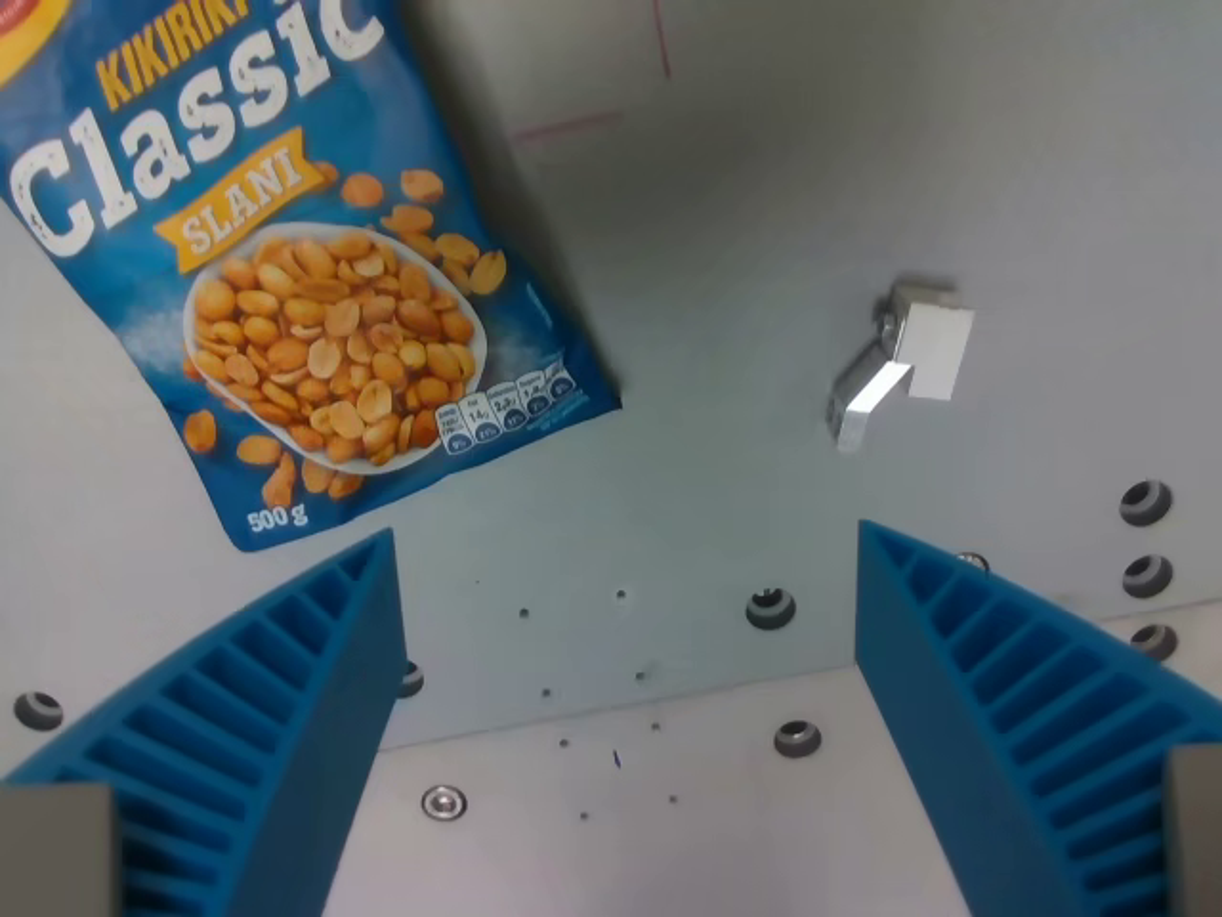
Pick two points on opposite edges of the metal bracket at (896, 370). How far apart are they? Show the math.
Actual span ≈ 2.9 cm
Edges: (864, 350), (943, 399)
Span in the image = √((943 - 864)² + (399 - 350)²) = 93 px
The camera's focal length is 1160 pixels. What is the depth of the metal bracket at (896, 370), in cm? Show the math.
Depth = focal length × actual span / span in the image = 1160 × 2.9 / 93 = 36.2 cm
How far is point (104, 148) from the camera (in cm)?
31.3
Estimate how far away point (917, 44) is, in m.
0.335
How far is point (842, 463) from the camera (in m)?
0.399
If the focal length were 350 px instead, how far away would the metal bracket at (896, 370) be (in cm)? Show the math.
Depth = focal length × actual span / span in the image = 350 × 2.9 / 93 = 10.9 cm
